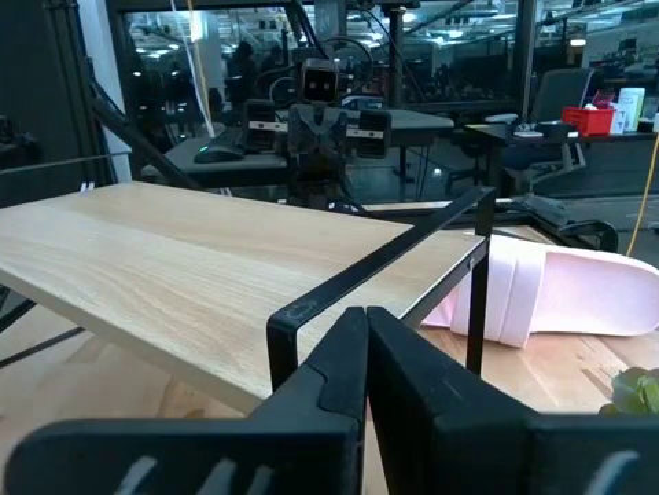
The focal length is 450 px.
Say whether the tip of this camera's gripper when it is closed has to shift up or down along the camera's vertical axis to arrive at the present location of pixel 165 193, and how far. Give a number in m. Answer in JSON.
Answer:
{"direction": "up", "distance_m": 0.073}

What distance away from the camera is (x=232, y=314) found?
0.678 ft

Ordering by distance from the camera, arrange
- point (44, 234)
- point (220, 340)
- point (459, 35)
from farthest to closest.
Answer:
point (459, 35) → point (44, 234) → point (220, 340)

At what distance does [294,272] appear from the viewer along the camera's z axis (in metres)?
0.248

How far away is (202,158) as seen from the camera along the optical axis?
1.150 meters

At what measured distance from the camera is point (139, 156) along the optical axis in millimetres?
728

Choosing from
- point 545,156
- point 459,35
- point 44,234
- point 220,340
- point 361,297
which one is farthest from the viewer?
point 459,35

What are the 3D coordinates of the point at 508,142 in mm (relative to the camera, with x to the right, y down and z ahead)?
(976, -573, 2420)

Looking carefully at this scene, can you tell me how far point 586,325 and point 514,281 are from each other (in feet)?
0.351

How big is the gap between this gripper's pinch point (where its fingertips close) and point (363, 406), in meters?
0.048

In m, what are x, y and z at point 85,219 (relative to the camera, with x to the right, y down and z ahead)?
(-0.205, -0.024, 0.368)

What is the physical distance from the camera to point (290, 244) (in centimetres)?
29.2

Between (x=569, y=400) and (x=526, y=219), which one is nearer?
(x=569, y=400)

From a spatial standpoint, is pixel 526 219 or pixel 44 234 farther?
pixel 526 219

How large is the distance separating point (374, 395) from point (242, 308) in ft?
0.435

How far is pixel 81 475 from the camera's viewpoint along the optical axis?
0.035 metres

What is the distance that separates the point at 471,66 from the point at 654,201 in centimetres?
186.6

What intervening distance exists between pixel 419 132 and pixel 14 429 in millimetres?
1009

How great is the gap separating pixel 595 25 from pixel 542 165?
3.689 ft

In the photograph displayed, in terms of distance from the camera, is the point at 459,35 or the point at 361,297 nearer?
the point at 361,297

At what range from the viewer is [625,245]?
3.083 m

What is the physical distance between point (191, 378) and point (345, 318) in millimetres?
105

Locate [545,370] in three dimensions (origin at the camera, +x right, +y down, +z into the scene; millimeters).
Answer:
(195, 111, 400)

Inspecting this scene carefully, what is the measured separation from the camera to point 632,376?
0.266 meters

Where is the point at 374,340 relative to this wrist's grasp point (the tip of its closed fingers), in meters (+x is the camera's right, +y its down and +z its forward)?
(-0.001, -0.001, -0.024)

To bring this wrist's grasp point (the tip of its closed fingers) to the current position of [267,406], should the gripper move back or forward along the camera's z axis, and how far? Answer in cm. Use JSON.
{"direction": "back", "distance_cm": 4.9}

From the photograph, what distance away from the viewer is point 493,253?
0.415 m
